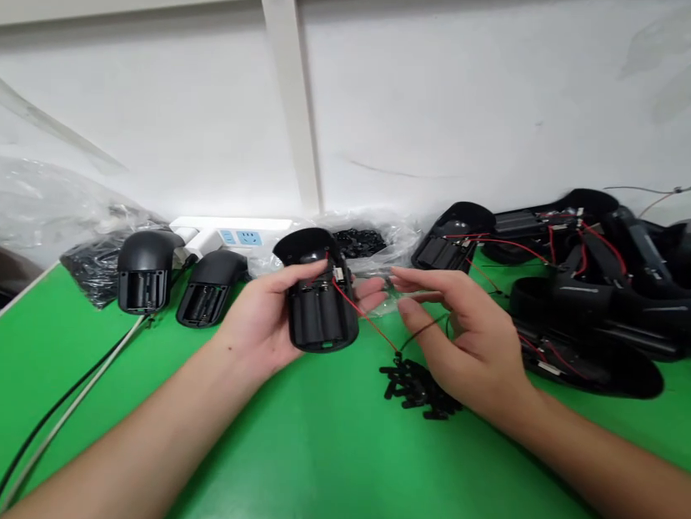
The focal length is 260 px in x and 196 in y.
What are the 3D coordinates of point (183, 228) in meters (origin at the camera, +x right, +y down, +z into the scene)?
(-0.237, -0.060, 0.364)

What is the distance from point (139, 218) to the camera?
0.36 meters

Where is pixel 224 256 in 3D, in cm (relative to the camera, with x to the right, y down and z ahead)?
(-16.5, -0.5, 34.4)

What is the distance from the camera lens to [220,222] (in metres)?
0.37

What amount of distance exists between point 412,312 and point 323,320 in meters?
0.07

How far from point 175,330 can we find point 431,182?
408mm

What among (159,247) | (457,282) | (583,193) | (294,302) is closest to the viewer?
(457,282)

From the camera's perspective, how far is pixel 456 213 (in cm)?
34.7

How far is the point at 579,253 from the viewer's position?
0.30 metres

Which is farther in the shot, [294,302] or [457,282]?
[294,302]

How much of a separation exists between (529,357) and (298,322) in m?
0.22

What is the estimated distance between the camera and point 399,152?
307 mm

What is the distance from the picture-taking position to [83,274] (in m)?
0.31

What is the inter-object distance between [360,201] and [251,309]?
0.813 feet

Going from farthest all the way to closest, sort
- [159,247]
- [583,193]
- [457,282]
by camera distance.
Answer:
[583,193]
[159,247]
[457,282]

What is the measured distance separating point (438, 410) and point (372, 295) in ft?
0.49

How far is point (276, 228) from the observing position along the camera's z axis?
0.36m

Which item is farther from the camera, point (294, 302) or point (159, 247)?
point (159, 247)

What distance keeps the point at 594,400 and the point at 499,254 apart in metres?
0.20

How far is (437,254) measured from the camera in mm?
321

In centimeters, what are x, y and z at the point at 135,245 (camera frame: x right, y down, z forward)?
(-25.4, -2.3, 29.6)

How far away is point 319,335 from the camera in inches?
7.78
